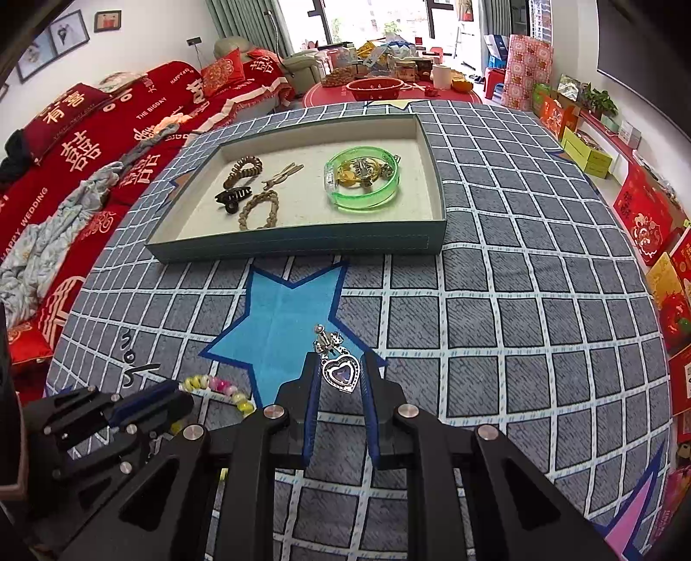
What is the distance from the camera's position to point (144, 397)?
0.123 metres

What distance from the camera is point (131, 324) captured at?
8.61 inches

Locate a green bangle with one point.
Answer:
[380,196]

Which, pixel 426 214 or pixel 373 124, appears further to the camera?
pixel 373 124

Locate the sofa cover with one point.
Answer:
[87, 130]

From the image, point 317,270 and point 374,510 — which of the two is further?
point 317,270

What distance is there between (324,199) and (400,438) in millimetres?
225

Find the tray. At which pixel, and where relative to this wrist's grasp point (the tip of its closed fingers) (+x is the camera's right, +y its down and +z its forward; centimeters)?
(302,248), offset (-2.9, -7.3, 7.8)

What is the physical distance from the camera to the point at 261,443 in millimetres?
65

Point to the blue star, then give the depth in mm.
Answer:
(285, 315), 189 mm

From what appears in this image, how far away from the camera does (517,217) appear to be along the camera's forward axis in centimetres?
19.9

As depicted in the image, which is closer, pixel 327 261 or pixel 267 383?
pixel 267 383

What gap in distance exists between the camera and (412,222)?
16.8cm

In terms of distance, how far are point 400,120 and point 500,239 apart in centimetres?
20.4

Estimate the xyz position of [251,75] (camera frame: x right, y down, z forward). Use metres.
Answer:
(-0.676, -1.715, 1.458)

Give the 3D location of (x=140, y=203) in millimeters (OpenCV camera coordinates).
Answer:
(-376, -175, 380)

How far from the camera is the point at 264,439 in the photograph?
0.067 meters

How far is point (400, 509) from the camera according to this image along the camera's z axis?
108 mm

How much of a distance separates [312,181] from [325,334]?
0.645 feet

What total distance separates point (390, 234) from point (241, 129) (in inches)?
18.39

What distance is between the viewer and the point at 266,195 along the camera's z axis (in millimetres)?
261

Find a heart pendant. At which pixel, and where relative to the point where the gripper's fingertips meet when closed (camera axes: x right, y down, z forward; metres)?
[341,372], offset (0.001, 0.001, -0.003)
